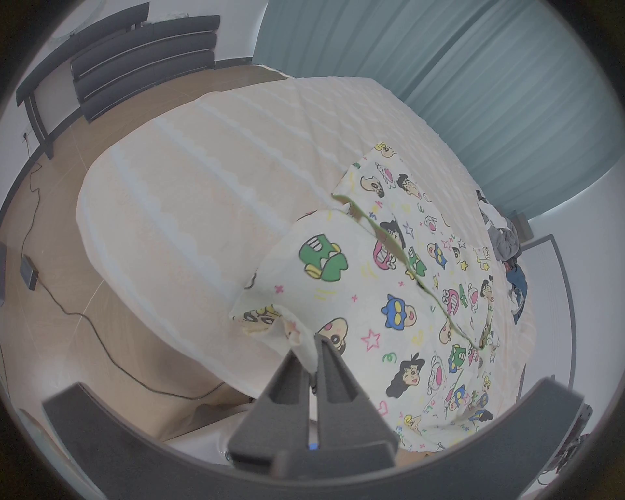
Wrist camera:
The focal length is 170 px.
As far as I can tell, the surface at (208,256) is 5 inches from the camera.
From the camera's viewpoint, the closer of the surface at (417,232) and the surface at (437,324) is the surface at (437,324).
Comparing the surface at (303,222) and the surface at (371,208), the more distant object is the surface at (371,208).
The surface at (259,157) sits 8 inches from the camera.
